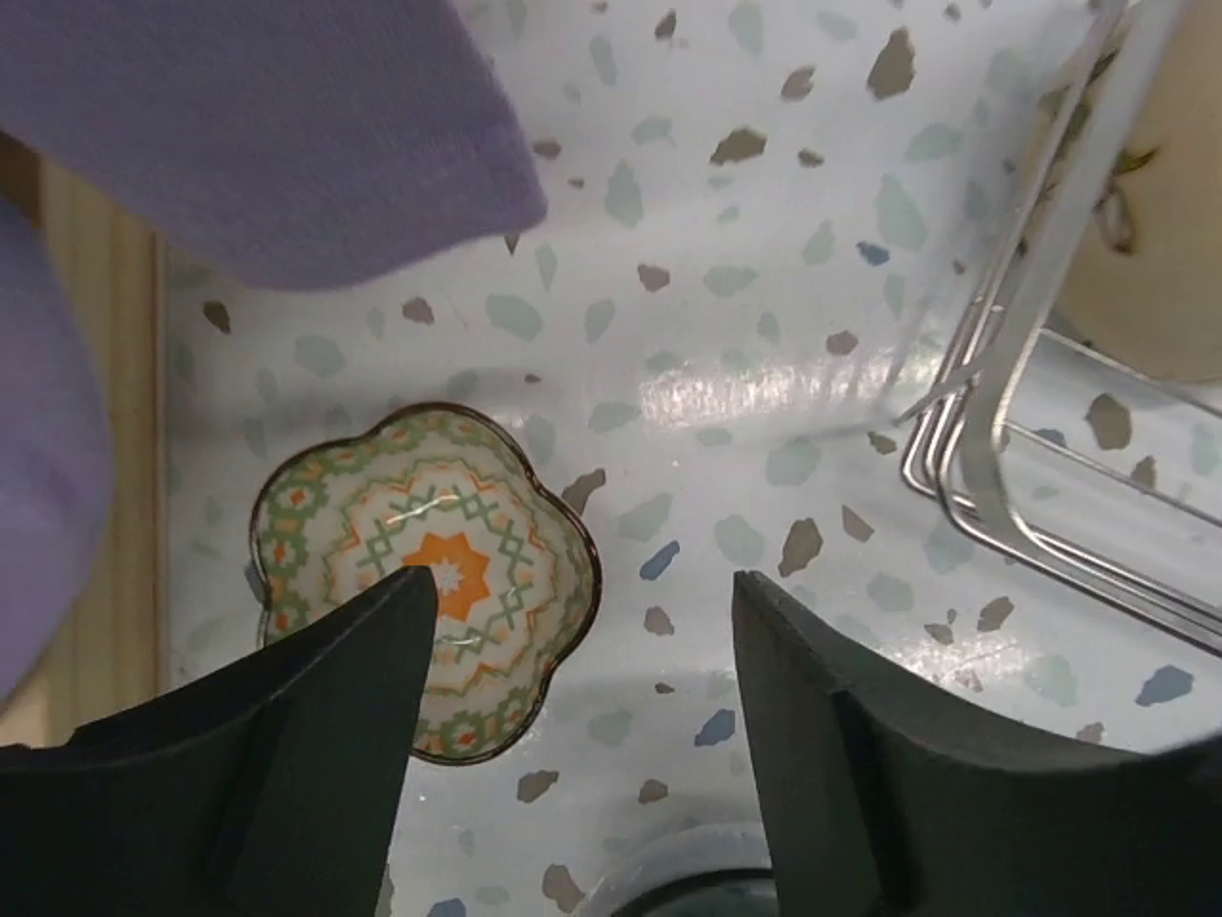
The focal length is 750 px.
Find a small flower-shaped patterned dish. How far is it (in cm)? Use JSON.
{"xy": [440, 491], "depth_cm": 23.7}
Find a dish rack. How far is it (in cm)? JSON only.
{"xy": [1121, 535], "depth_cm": 24.3}
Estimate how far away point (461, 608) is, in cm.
23.9
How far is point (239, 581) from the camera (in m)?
0.245
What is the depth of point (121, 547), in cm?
22.3
